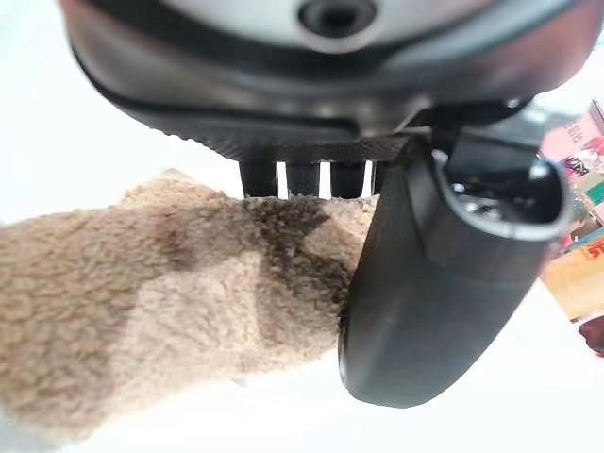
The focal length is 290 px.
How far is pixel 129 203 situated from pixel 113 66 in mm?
50

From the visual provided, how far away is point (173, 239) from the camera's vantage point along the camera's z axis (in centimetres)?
9.1

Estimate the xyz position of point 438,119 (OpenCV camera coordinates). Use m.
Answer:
(0.027, -0.026, 0.063)

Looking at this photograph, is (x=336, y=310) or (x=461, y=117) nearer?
(x=461, y=117)

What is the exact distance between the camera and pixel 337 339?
0.318 ft

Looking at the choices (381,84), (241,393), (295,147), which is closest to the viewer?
(381,84)

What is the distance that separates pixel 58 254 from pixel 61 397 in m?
0.041

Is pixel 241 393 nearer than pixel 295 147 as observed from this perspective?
No

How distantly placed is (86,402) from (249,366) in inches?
1.82

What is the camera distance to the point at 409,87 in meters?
0.054

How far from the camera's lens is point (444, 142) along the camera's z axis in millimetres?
62

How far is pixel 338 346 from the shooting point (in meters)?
0.097

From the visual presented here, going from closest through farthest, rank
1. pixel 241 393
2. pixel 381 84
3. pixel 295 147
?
pixel 381 84 → pixel 295 147 → pixel 241 393

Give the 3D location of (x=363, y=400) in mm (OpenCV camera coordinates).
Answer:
(16, 54, 95)

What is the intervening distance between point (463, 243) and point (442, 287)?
1.3 centimetres

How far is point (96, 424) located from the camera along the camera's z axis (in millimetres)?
80

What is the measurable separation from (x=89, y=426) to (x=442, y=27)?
0.125m

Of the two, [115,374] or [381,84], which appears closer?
[381,84]

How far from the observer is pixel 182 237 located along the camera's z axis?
9.1cm

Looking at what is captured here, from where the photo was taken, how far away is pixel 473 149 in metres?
0.061

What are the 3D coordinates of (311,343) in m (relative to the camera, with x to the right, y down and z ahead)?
(-0.002, 0.036, 0.097)

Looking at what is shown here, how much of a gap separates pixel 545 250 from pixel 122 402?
0.384ft

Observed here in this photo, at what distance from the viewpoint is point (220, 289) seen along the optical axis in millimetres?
103
